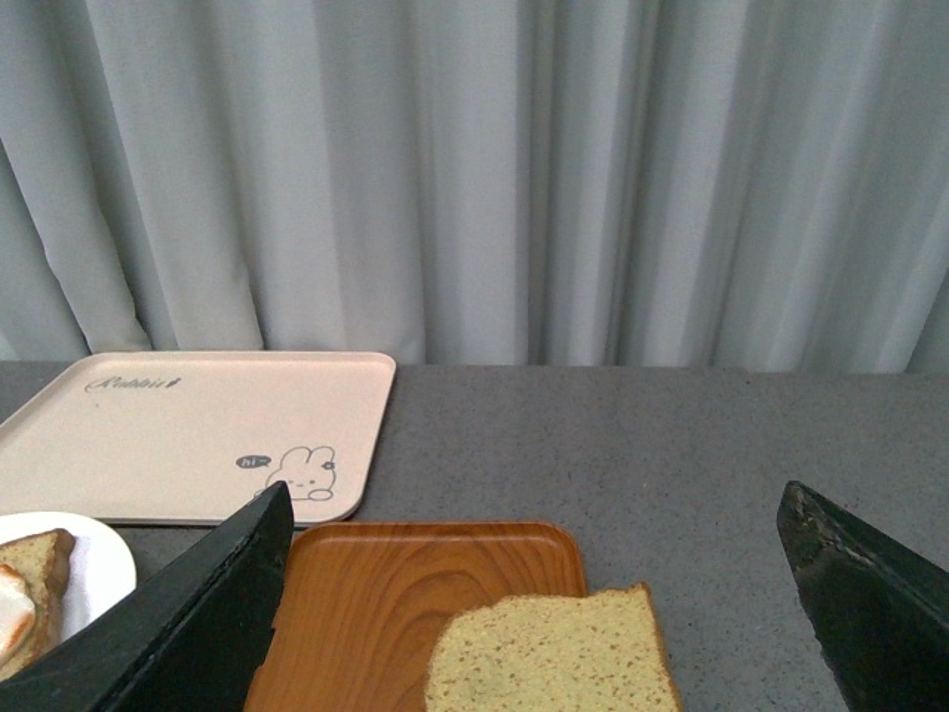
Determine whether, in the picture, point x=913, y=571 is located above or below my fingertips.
below

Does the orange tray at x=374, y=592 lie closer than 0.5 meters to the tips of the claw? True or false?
true

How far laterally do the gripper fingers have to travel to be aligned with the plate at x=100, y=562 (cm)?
26.9 centimeters to the left

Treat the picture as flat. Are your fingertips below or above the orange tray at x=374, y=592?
above

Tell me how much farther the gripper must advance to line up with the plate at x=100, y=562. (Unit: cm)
approx. 20.5 centimeters

